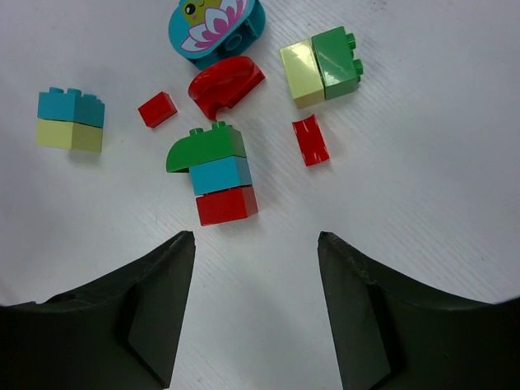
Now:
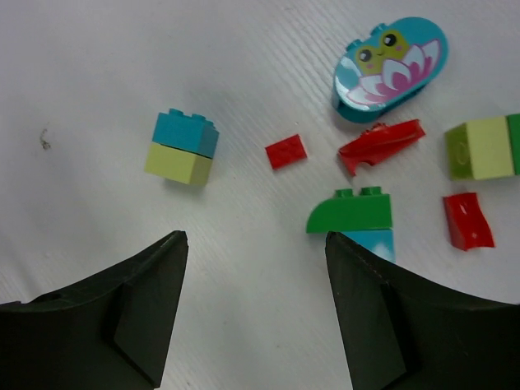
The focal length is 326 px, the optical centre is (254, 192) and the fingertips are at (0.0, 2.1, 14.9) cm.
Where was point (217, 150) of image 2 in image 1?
[105, 120]
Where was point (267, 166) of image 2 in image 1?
[147, 126]
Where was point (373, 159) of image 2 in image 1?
[221, 100]
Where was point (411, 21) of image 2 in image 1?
out of view
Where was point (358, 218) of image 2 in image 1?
[208, 150]
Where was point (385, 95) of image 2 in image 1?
[211, 40]
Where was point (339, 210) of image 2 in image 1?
[192, 146]
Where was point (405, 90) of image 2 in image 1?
[226, 32]
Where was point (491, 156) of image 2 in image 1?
[303, 75]
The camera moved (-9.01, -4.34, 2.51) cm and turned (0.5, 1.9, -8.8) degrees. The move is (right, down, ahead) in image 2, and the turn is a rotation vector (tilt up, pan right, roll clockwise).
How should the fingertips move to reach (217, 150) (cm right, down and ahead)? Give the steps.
Same point in image 1: (105, 120)
Lens distortion: small
Without the rotation = (105, 120) rotated by (-0.5, -1.9, 8.8) degrees = (105, 99)
Parallax in x = 105 − 217 = -112 px
Pixels from centre = 105 − 254 = -149 px
Depth = (focal length × move right − pixels from centre × move ahead) / parallax = (326 × (-9.01) − (-149) × 2.51) / (-112) = (-2937.26 − (-373.99)) / (-112) = -2563.27 / (-112) = 22.9 cm
Right of the camera = (x − centre x) × depth / focal length = (217 − 254) × 22.9 / 326 = -2.6 cm
Down from the camera = (y − centre y) × depth / focal length = (150 − 192) × 22.9 / 326 = -3.0 cm
From the fingertips = (right, down, depth) − fingertips = (-2.6, -3.0, 22.9) − (0.0, 2.1, 14.9) = (-2.6, -5.1, 8.0) cm
If I closed now, would that point be between the fingertips? no
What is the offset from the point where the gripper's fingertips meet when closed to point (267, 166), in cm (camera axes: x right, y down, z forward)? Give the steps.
Same point in image 1: (147, 126)
Lens distortion: small
Without the rotation = (147, 126) rotated by (-0.5, -1.9, 8.8) degrees = (146, 112)
Parallax in x = 146 − 267 = -121 px
Pixels from centre = 146 − 254 = -108 px
Depth = (focal length × move right − pixels from centre × move ahead) / parallax = (326 × (-9.01) − (-108) × 2.51) / (-121) = (-2937.26 − (-271.08)) / (-121) = -2666.18 / (-121) = 22.0 cm
Right of the camera = (x − centre x) × depth / focal length = (267 − 254) × 22.0 / 326 = 0.9 cm
Down from the camera = (y − centre y) × depth / focal length = (166 − 192) × 22.0 / 326 = -1.8 cm
From the fingertips = (right, down, depth) − fingertips = (0.9, -1.8, 22.0) − (0.0, 2.1, 14.9) = (0.9, -3.9, 7.1) cm
If I closed now, would that point be between the fingertips? no
